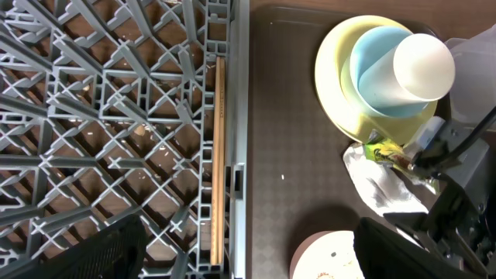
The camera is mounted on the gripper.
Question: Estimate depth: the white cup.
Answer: 26.6 centimetres

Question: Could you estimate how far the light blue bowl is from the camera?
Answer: 31.7 centimetres

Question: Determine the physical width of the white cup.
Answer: 6.6 centimetres

